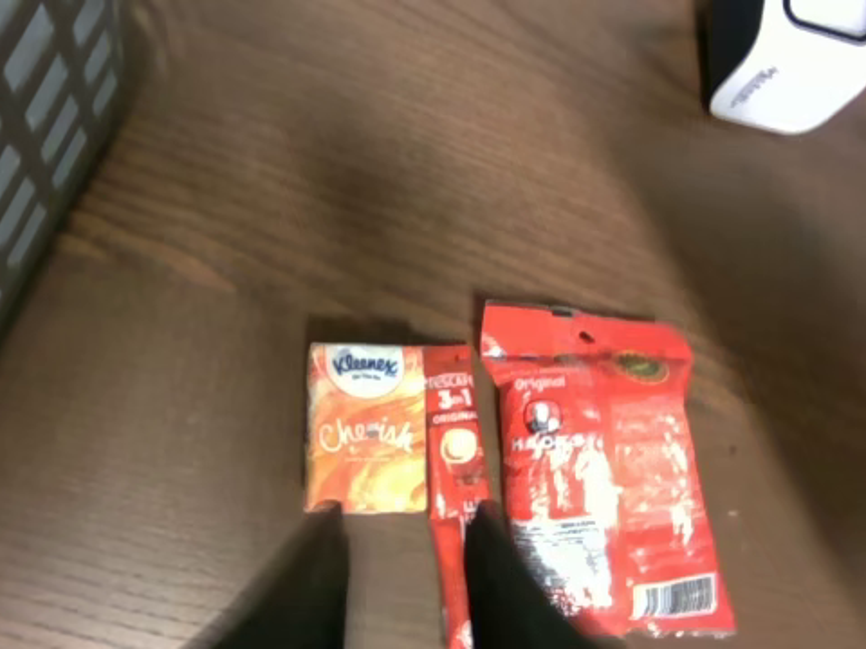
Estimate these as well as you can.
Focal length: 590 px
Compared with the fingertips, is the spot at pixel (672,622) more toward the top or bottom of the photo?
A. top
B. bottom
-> B
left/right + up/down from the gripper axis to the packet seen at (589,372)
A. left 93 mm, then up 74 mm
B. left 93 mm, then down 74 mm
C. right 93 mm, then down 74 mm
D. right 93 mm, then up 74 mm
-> C
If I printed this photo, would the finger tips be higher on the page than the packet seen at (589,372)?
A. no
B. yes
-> A
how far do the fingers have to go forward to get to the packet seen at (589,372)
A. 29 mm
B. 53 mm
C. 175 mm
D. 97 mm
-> C
